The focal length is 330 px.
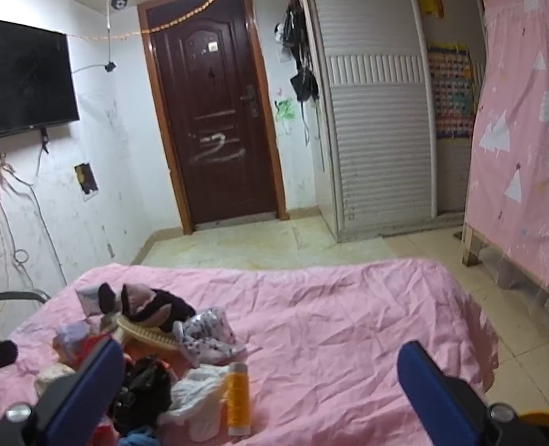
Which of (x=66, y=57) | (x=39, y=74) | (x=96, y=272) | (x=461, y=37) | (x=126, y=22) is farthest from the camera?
(x=126, y=22)

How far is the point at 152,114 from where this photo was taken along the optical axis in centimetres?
246.0

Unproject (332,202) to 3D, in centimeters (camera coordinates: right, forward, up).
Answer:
(38.8, 218.6, 14.1)

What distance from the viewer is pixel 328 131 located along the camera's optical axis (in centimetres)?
198.9

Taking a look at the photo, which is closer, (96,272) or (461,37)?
(96,272)

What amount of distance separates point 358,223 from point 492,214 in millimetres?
976

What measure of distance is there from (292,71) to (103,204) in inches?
67.13

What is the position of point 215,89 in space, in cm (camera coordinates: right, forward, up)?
(-45.8, 247.9, 108.4)

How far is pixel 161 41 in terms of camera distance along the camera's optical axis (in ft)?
7.513

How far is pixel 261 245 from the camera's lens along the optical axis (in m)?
2.393

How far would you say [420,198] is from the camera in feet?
7.126

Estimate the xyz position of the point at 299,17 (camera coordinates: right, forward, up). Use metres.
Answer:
(0.165, 1.748, 1.267)

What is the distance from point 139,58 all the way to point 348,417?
279.8 centimetres

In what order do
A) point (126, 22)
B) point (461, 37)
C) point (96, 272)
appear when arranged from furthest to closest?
point (126, 22) > point (461, 37) > point (96, 272)

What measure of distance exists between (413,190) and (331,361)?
2.115 metres

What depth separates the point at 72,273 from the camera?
4.824 feet

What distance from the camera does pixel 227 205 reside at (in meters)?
2.801

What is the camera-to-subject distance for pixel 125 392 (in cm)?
21.7

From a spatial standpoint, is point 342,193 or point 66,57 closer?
point 66,57

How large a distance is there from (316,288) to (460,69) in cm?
231.1

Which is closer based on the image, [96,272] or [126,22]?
[96,272]

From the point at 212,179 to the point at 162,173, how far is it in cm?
42.7

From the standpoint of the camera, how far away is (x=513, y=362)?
0.986 m
